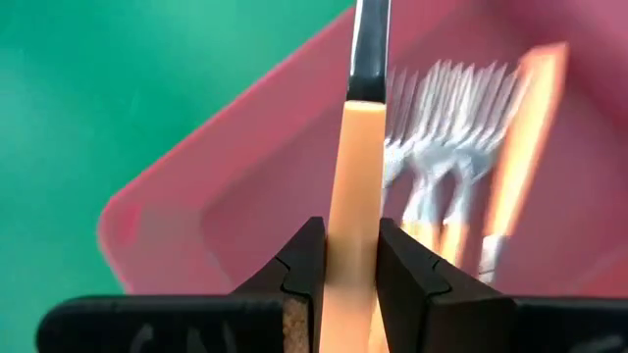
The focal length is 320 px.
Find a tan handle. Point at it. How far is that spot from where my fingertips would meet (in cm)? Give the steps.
Where the fingertips would meet: pixel (350, 233), depth ≈ 10.9 cm
Tan handle: pixel (356, 192), depth ≈ 9.6 cm
Ahead = object depth - fingertip depth = 9.6 - 10.9 = -1.3 cm
Right of the fingertips ≈ 0.1 cm
Down from the fingertips ≈ -1.4 cm
Total distance = sqrt(ahead^2 + right^2 + down^2) = sqrt((-1.3)^2 + 0.1^2 + (-1.4)^2) = 1.9 cm
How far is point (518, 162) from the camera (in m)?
0.188
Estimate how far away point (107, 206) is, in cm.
14.8
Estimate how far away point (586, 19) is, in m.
0.156
